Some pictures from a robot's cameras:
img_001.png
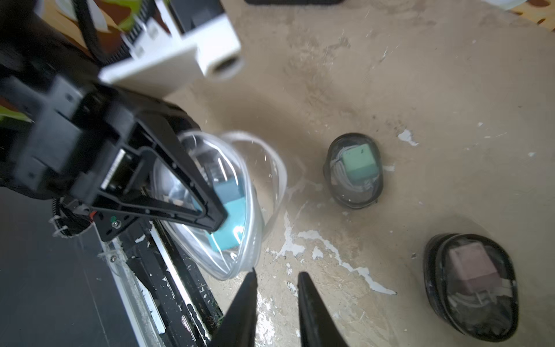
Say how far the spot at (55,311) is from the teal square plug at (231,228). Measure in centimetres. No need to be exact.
Approximately 39 cm

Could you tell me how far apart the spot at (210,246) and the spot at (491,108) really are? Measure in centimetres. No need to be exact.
Approximately 45 cm

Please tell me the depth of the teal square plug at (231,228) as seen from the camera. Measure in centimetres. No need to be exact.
Approximately 14 cm

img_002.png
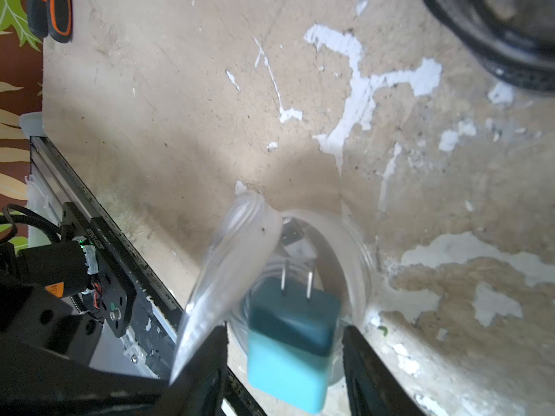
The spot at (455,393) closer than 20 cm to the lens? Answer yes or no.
Yes

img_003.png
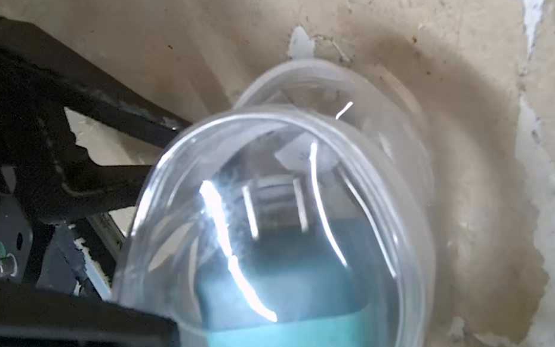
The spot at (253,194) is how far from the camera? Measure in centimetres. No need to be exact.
Approximately 10 cm

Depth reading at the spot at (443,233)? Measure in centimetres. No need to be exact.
Approximately 11 cm

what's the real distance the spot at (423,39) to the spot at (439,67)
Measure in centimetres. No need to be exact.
Approximately 1 cm

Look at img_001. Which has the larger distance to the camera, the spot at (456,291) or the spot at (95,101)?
The spot at (456,291)

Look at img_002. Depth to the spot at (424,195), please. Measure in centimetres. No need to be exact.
Approximately 10 cm

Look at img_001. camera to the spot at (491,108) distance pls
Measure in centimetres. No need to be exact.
Approximately 31 cm

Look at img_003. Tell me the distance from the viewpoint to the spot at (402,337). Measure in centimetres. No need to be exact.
Approximately 9 cm

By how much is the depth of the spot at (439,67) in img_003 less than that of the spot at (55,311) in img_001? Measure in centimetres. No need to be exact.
20 cm

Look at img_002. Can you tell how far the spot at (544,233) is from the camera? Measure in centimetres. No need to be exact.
Approximately 8 cm

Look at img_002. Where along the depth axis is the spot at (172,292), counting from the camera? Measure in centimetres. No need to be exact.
Approximately 23 cm

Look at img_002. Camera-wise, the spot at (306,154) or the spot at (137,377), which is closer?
The spot at (137,377)

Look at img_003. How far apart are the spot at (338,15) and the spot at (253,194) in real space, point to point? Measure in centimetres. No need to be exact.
Approximately 6 cm

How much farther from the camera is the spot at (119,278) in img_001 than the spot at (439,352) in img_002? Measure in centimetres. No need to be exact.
20 cm

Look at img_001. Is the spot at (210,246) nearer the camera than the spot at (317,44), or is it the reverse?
The spot at (210,246)

